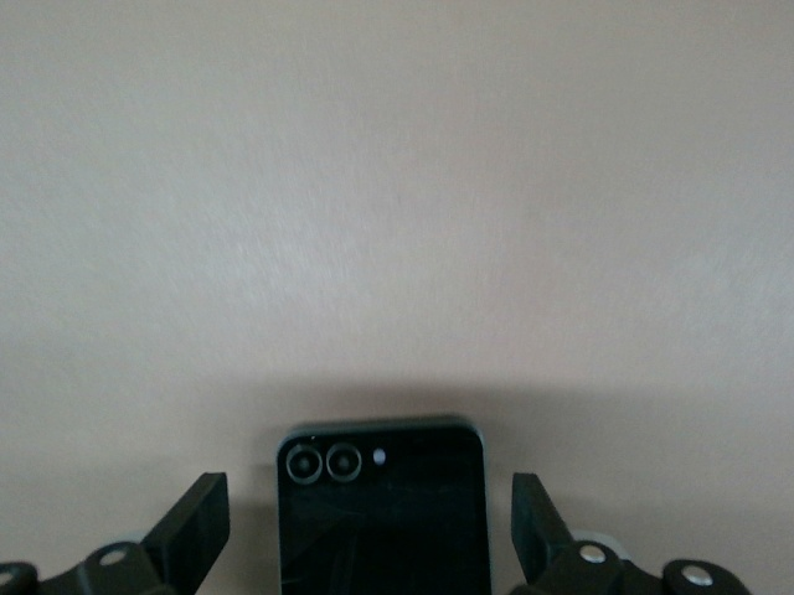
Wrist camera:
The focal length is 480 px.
gripper-frame vertical shift to the small glossy black phone @ 381,507 = down: 0.5 cm
depth at the small glossy black phone @ 381,507 = 15.9 cm
the small glossy black phone @ 381,507 lateral displacement = right: 0.4 cm
